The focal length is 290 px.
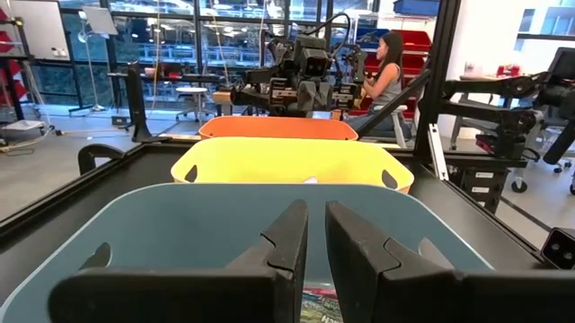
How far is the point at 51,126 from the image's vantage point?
12.673 ft

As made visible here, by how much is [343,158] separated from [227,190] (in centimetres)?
22.4

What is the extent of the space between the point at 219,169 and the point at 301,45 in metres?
0.34

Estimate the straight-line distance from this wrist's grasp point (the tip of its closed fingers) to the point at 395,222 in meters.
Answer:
0.20

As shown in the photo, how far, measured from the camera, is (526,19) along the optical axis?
3169 mm

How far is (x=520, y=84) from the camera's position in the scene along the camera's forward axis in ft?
2.23

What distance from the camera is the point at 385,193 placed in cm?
28.7

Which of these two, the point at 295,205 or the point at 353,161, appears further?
the point at 353,161

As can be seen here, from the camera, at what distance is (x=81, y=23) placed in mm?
3696

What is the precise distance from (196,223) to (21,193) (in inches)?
109.71

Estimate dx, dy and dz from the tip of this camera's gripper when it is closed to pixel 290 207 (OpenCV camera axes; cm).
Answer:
(-1.0, -0.5, -1.2)

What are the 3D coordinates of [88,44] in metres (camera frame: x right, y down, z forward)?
(-2.635, -1.574, 3.760)

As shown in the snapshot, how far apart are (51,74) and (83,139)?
1.17 metres

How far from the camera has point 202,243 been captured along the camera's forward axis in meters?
0.29

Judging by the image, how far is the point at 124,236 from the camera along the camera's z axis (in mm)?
250

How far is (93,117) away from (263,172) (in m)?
4.65

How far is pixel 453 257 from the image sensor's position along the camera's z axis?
8.47 inches

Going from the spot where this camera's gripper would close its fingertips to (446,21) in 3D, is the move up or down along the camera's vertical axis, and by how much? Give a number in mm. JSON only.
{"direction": "up", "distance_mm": 355}

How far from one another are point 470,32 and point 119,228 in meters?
3.98

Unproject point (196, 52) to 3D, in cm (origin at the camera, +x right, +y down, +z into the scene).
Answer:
(-117.8, -141.0, 363.3)

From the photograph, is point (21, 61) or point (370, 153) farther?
point (21, 61)

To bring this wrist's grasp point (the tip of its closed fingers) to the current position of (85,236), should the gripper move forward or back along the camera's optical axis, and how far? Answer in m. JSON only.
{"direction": "forward", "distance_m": 0.105}

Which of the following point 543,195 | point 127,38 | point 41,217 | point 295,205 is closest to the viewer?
point 295,205

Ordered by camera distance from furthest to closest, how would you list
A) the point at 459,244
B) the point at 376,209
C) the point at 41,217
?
the point at 41,217 → the point at 376,209 → the point at 459,244

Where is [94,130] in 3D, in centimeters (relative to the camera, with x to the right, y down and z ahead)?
(-262.8, -46.1, 387.9)

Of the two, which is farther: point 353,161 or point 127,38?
point 127,38

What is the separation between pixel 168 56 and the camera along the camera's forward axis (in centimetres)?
367.0
